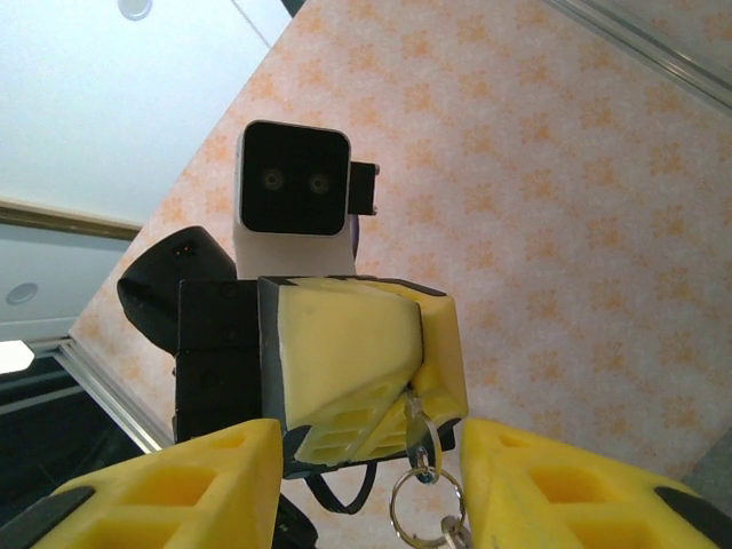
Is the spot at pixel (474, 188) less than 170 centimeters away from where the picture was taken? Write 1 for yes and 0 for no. 1
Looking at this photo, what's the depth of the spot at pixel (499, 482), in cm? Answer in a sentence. From the viewpoint of this photo, the spot at pixel (499, 482) is 6.8 centimeters away.
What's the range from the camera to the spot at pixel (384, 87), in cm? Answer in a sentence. From where the picture was taken, the spot at pixel (384, 87) is about 75.9 centimeters away.
